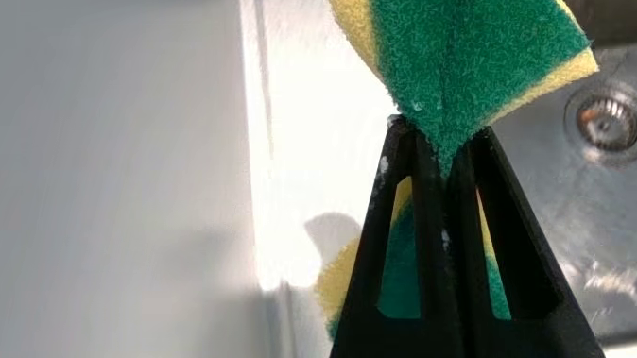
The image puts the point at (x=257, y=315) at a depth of 46.5 cm.
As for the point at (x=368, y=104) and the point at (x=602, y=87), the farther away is the point at (x=602, y=87).
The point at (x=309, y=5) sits 54.5 cm from the camera.
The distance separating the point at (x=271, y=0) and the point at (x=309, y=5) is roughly 3.3 cm.
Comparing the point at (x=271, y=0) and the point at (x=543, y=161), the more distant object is the point at (x=543, y=161).
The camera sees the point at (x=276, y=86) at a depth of 51.5 cm.
